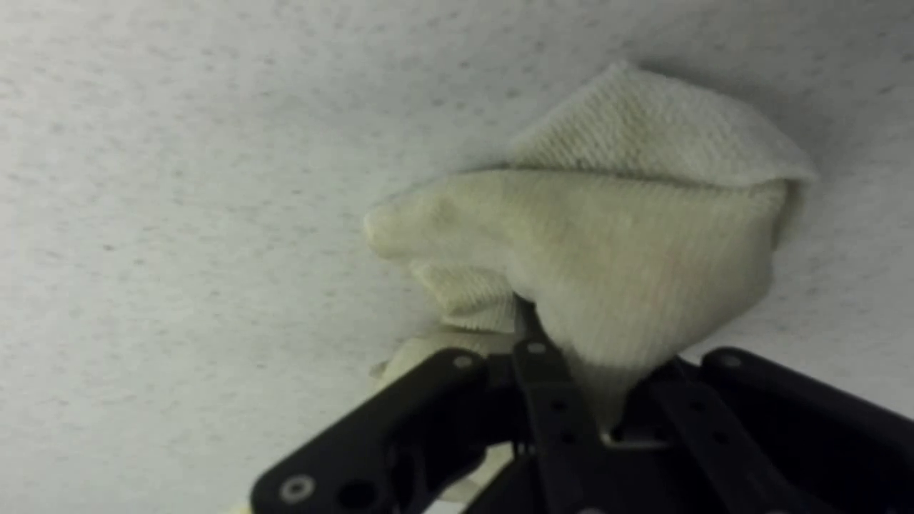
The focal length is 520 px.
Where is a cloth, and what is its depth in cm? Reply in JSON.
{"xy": [623, 222], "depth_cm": 13.0}
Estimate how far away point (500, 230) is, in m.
0.14
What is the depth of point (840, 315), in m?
0.19
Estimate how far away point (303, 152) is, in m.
0.15
